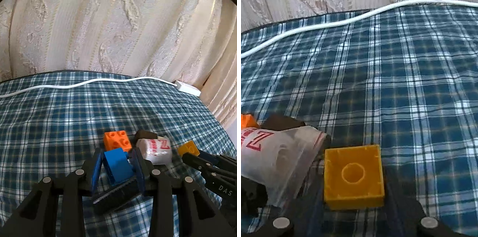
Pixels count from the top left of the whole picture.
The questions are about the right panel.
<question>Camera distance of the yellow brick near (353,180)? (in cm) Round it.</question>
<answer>11 centimeters.</answer>
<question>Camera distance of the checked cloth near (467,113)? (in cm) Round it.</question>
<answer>17 centimeters.</answer>
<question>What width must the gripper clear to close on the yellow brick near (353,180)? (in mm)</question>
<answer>31 millimeters.</answer>
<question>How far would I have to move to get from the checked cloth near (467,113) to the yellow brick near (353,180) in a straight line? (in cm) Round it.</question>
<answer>12 centimeters.</answer>
